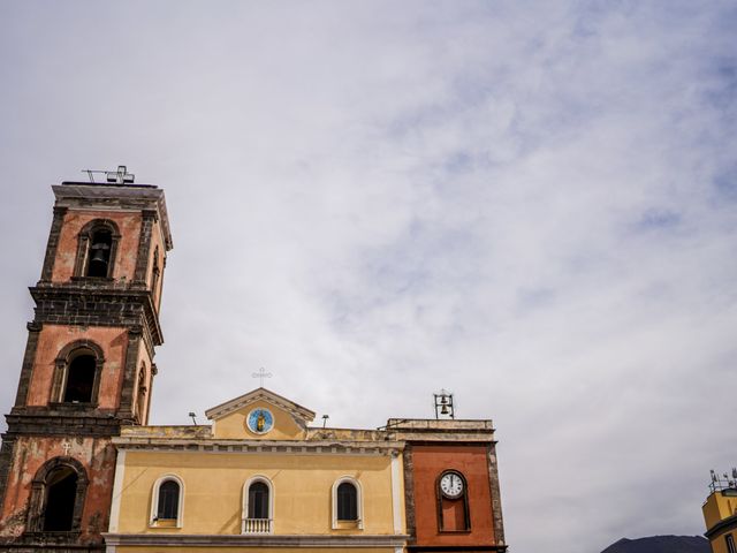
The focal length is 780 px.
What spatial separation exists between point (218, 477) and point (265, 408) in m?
3.23

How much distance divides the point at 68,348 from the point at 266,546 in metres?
11.2

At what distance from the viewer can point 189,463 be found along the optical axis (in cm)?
2991

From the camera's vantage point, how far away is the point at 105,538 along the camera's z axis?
2803cm

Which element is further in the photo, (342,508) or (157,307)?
(157,307)

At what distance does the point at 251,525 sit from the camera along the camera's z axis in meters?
29.1

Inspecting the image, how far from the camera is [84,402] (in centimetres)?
3066

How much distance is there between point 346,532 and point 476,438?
663 centimetres

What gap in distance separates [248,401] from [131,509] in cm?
587

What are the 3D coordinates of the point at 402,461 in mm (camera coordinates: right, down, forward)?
(1369, 7447, 31234)

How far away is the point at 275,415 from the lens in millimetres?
31188

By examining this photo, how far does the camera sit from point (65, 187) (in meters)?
34.5

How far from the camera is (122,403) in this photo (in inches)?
1203

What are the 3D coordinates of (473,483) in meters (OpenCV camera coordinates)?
(4.25, 8.34, 31.27)

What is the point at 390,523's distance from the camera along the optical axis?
2989 cm

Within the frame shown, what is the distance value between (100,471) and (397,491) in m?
11.4

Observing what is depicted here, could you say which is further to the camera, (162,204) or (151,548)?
(162,204)

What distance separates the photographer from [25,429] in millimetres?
29625

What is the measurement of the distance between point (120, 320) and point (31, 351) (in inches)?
141

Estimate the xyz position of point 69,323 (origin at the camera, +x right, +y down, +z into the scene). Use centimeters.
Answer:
(-1226, 191, 3180)

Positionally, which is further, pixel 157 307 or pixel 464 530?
pixel 157 307
